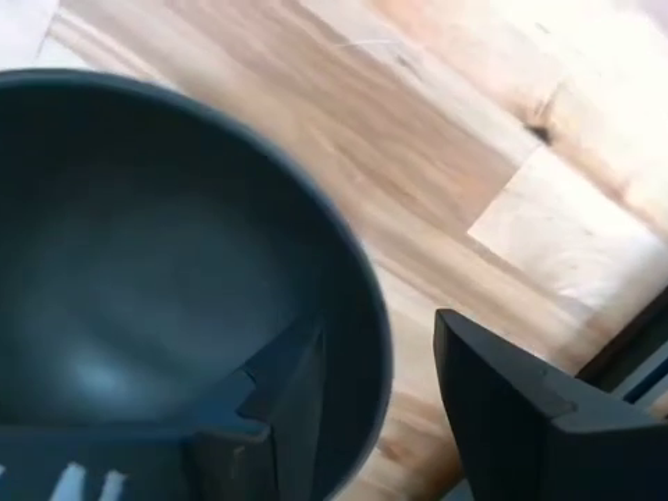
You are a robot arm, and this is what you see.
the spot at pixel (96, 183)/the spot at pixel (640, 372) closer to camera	the spot at pixel (96, 183)
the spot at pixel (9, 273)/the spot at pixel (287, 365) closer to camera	the spot at pixel (287, 365)
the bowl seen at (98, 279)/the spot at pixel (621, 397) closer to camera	the bowl seen at (98, 279)
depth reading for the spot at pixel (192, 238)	6.6in
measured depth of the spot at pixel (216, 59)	6.6in
